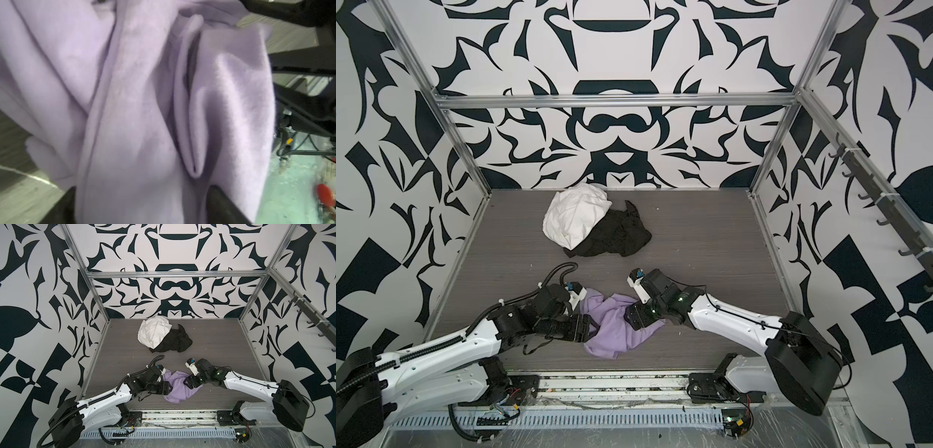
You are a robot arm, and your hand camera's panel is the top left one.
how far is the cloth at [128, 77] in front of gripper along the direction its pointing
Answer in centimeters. roughly 1.7cm
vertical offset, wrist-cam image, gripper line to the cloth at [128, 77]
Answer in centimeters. up by 5.5cm
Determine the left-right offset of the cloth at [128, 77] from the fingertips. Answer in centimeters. left by 0.4cm
